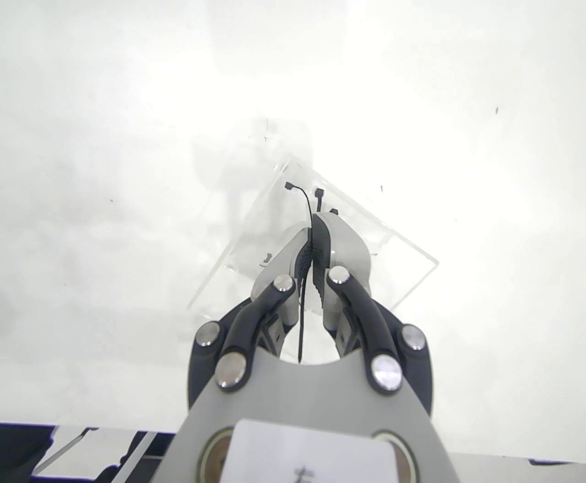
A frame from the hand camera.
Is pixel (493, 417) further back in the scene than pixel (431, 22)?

yes

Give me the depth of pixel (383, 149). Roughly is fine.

122 millimeters

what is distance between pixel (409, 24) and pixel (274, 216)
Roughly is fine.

124 millimeters

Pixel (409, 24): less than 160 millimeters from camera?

yes

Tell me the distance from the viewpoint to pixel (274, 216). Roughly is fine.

131 millimeters

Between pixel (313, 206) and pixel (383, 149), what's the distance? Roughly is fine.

54 millimeters

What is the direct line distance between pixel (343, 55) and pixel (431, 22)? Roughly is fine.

47 millimeters

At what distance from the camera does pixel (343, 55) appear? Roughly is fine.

106 millimeters

